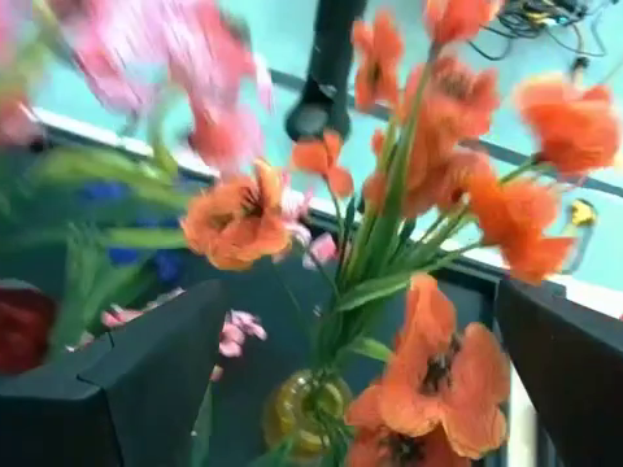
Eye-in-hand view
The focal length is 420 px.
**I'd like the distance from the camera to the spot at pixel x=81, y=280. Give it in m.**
I'd estimate 0.360 m.

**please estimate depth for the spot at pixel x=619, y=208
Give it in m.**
Maybe 1.638 m.

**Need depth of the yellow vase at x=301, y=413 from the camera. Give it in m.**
0.278 m or so.

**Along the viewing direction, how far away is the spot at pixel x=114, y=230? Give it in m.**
It's roughly 0.381 m from the lens.

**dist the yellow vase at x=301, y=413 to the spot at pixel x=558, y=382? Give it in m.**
It comes to 0.223 m.

